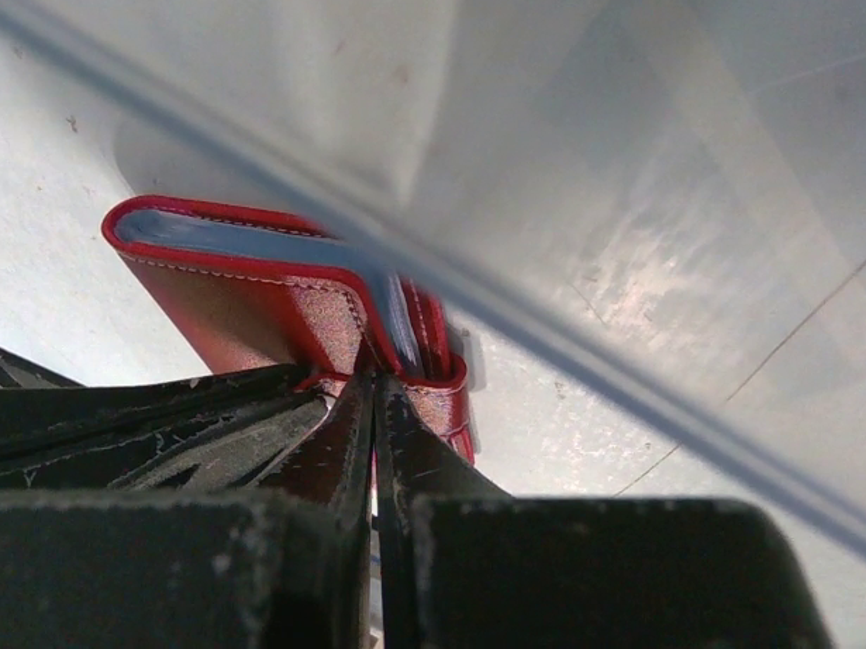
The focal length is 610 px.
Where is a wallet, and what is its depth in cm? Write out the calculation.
Location: (273, 296)
Opposite edges: (109, 243), (467, 367)
Span in the image = √((467 - 109)² + (367 - 243)²) = 379 px
Real span ≈ 8.9 cm
Distance = focal length × real span / span in the image = 610 × 8.9 / 379 = 14.3 cm
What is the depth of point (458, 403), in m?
0.155
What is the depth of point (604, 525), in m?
0.033
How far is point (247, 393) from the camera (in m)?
0.144
